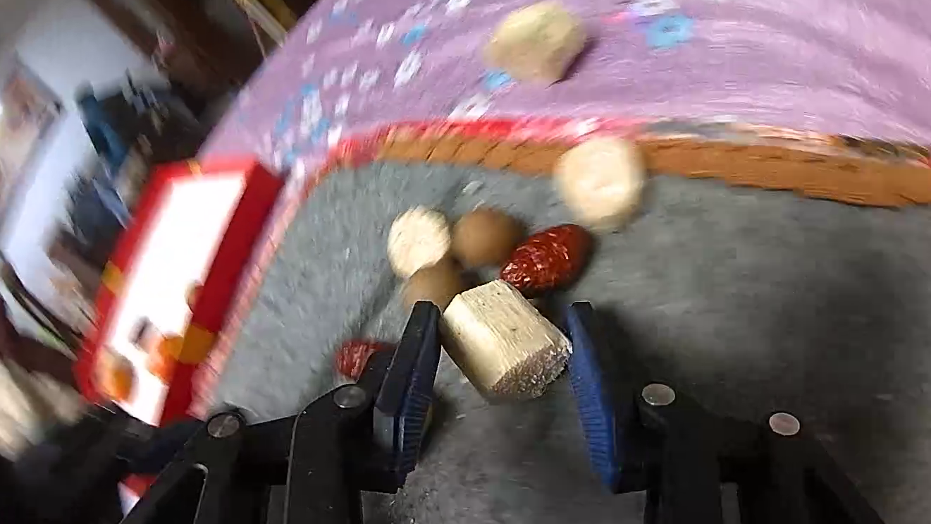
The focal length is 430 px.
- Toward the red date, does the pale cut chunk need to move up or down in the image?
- Up
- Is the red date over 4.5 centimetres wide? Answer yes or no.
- No
